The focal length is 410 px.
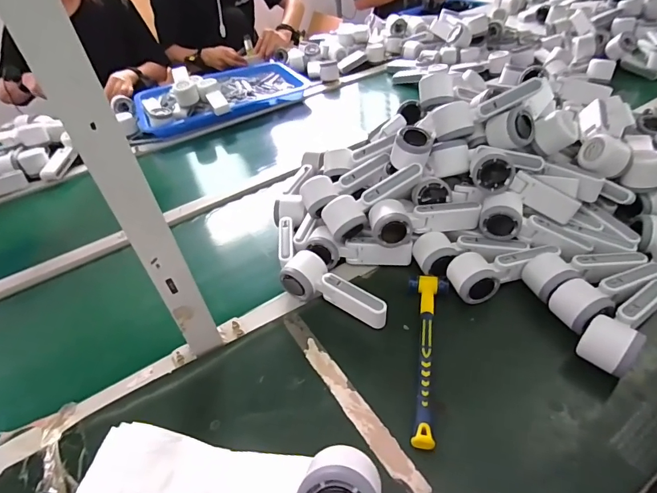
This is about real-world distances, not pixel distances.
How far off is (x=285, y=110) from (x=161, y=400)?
2.983 feet

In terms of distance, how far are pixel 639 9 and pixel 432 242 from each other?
1134mm

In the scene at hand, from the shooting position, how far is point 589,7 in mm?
1250

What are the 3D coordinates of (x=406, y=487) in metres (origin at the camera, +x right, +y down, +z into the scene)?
(0.080, 0.248, 0.423)

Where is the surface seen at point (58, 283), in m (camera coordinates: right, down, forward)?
(-0.533, 0.074, 0.821)

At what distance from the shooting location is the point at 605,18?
1.181 m

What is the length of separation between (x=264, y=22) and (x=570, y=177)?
4.953 feet

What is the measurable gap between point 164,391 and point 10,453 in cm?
19.5

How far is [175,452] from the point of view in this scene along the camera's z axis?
0.417 m

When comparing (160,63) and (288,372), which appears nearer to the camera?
(288,372)

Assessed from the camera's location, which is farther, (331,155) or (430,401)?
(331,155)

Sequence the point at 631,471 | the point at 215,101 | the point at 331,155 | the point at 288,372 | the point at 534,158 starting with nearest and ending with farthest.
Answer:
the point at 631,471
the point at 288,372
the point at 534,158
the point at 331,155
the point at 215,101

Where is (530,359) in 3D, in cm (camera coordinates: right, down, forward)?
(26.1, 14.6, 52.9)

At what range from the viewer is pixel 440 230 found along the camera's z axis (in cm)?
62.8

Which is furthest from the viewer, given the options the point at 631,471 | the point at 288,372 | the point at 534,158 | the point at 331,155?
the point at 331,155

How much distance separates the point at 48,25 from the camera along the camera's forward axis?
0.296 m

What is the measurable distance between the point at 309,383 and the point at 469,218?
33.7cm

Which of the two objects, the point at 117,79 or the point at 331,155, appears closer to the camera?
the point at 331,155

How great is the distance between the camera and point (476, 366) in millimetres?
549

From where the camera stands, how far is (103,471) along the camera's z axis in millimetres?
400

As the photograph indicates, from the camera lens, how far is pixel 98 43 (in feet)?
4.727

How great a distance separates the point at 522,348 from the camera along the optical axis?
0.545m

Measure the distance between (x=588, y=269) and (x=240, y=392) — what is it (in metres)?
0.499
